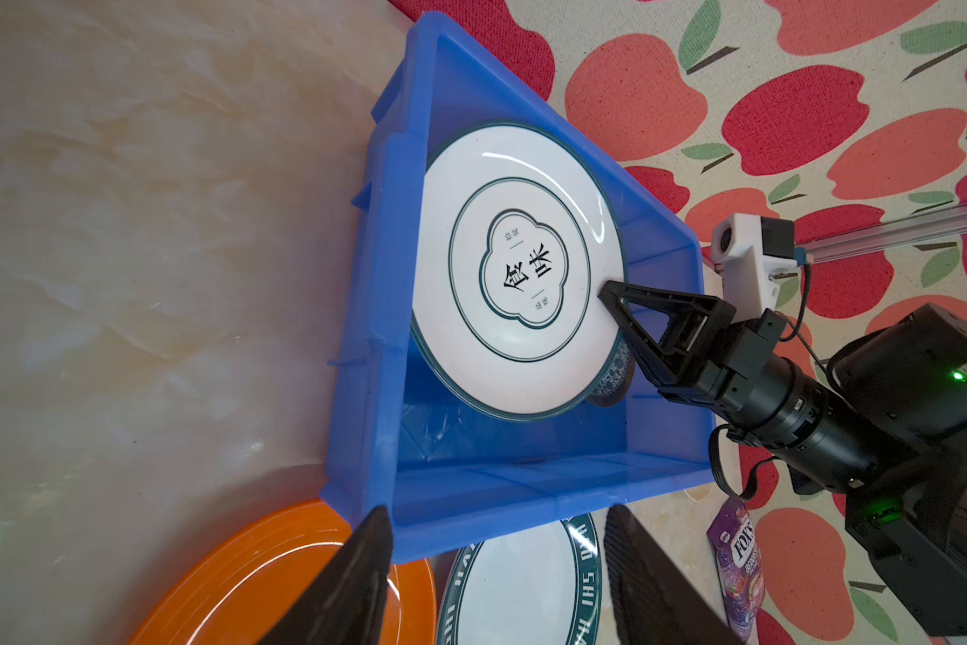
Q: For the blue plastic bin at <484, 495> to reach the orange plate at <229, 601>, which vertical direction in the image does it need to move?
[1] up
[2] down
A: [2] down
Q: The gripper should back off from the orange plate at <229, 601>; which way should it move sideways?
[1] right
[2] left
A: [1] right
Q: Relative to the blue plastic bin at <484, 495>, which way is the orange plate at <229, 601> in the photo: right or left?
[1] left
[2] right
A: [1] left
